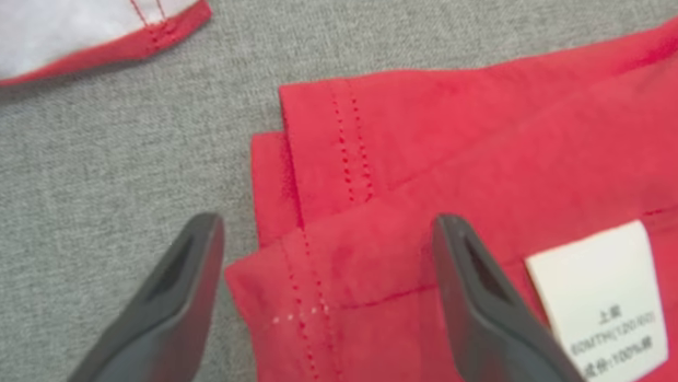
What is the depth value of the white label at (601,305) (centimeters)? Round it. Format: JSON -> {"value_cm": 11}
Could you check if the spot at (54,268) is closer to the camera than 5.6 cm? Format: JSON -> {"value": false}
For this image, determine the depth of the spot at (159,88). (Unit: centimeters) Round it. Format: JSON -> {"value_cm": 14}
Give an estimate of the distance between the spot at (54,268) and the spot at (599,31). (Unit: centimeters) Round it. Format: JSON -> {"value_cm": 17}
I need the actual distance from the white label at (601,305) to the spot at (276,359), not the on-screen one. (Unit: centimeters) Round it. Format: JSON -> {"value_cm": 7}
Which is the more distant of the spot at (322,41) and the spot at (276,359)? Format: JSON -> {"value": "spot at (322,41)"}
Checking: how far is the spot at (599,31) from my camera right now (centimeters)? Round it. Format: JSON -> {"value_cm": 16}
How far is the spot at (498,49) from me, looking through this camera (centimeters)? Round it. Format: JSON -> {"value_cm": 16}
